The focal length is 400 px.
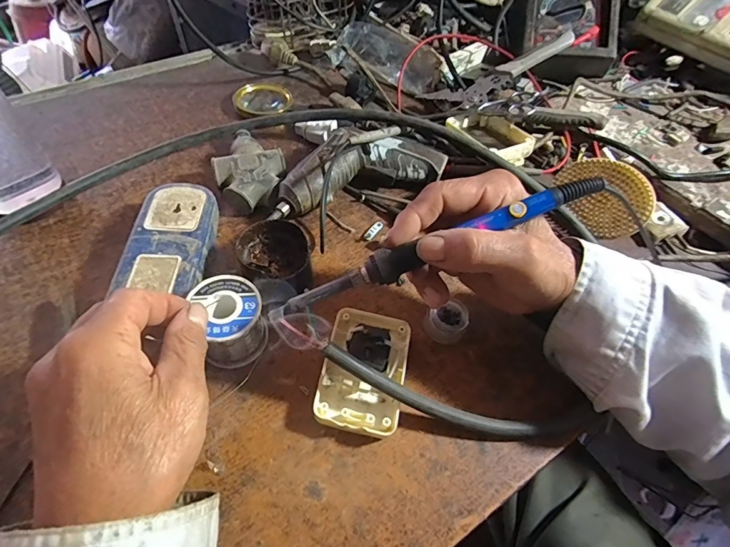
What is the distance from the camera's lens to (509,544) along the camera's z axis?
549 millimetres

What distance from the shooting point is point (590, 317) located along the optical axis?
0.833 ft

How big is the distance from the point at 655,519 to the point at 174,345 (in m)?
1.220

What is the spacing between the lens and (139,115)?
0.460m

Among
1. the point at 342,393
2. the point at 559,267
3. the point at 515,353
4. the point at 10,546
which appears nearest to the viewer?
the point at 10,546

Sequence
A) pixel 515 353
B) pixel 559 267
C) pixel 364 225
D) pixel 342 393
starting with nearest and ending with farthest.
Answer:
pixel 559 267 < pixel 342 393 < pixel 515 353 < pixel 364 225

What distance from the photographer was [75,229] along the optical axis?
1.187 feet

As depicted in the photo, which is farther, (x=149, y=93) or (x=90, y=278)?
(x=149, y=93)

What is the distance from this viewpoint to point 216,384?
0.295 meters

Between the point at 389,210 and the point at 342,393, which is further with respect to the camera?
the point at 389,210

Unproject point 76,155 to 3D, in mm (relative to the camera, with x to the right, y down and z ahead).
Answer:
(-298, -122, 414)

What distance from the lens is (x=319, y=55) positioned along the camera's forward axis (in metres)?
0.542

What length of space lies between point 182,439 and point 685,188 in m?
0.511

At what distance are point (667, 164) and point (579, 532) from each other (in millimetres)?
445

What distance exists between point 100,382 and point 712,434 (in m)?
0.373

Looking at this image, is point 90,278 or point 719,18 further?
point 719,18

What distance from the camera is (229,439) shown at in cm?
27.5

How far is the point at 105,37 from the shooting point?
4.932ft

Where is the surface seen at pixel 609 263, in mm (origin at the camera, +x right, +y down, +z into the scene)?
(158, -6, 259)

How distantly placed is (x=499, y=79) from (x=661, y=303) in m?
0.331

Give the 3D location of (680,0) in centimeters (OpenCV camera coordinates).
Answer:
(41.6, -35.9, 52.8)

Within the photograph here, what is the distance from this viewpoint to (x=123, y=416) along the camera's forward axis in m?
0.176

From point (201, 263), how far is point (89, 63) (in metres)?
1.864
